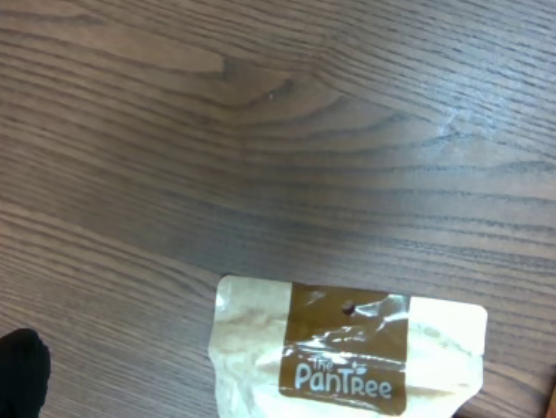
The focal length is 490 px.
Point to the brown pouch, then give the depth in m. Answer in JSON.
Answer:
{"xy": [349, 363], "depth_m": 0.274}

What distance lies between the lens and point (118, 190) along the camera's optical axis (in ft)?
0.956

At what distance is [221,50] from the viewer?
0.264 metres

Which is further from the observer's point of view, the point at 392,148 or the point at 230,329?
the point at 230,329

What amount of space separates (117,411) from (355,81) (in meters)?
0.259

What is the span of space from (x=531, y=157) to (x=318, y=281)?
137 mm

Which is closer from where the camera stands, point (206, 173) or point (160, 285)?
point (206, 173)

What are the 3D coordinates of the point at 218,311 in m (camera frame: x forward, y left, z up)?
(0.295, 0.035, -0.061)

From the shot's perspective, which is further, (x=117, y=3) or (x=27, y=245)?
(x=27, y=245)

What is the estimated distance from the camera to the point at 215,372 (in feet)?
0.962

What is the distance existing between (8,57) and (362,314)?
10.00 inches

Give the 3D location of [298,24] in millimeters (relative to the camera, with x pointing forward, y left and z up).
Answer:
(256, -11, 99)

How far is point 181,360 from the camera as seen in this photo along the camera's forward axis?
31.1cm

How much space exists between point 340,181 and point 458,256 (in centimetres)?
7.9

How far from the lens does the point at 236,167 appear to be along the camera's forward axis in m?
0.278

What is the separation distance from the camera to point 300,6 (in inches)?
9.98

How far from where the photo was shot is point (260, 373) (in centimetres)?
27.8

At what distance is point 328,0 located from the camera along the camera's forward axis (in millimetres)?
251
